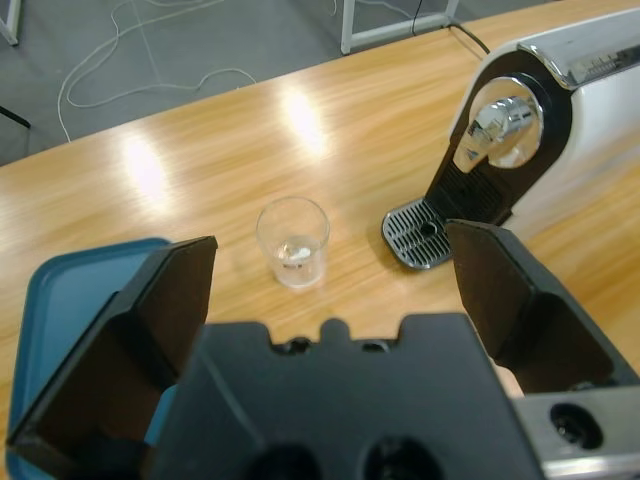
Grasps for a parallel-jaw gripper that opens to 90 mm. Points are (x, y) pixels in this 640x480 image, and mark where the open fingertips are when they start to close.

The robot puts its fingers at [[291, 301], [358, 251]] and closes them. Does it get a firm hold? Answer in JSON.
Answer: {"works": false, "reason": "slips"}

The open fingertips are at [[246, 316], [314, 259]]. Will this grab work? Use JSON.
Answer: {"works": false, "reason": "finger_hits_object"}

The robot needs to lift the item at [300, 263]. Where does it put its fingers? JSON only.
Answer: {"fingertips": [[251, 248], [337, 233]]}

